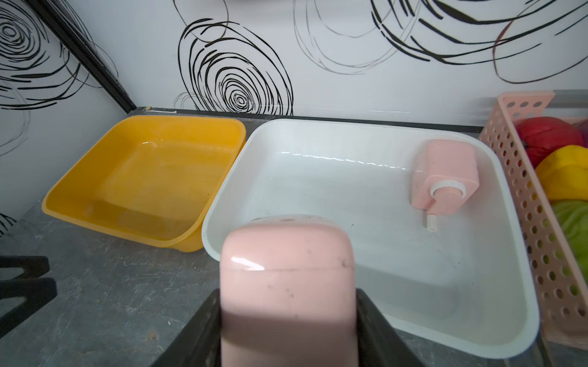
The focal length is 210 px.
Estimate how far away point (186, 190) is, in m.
0.419
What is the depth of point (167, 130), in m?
0.481
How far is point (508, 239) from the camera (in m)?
0.209
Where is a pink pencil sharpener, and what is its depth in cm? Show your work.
Location: (287, 273)
Opposite edges: (220, 293), (355, 290)
Size in pixels = sqrt((355 - 220)^2 + (293 - 290)^2) = 135 px
Actual size ≈ 5.1 cm
Depth = focal length * actual size / size in pixels = 210 * 5.1 / 135 = 7.9 cm
